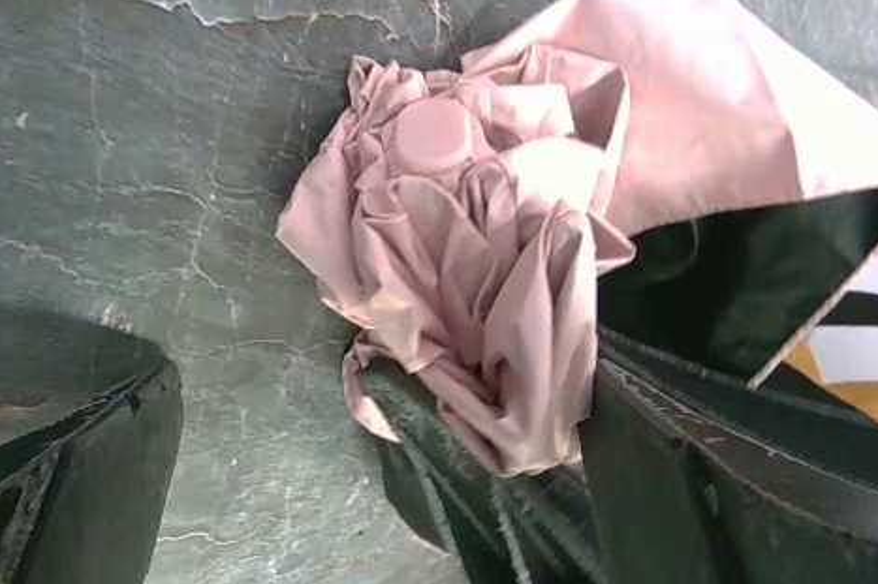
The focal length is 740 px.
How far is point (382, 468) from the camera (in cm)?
22.6
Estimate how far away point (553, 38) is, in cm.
16.7
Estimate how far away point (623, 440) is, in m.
0.120
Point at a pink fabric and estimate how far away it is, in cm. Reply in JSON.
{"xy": [459, 211], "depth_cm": 14.0}
